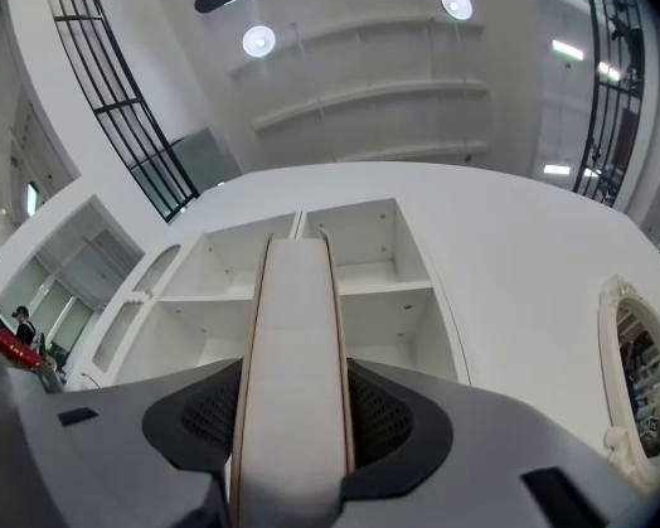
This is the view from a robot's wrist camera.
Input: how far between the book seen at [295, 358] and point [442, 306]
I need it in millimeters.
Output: 268 millimeters
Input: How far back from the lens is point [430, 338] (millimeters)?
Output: 315 millimeters
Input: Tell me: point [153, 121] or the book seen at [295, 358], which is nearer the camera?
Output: the book seen at [295, 358]
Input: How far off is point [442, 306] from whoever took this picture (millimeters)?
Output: 274 millimeters
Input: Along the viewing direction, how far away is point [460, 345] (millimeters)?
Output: 229 millimeters
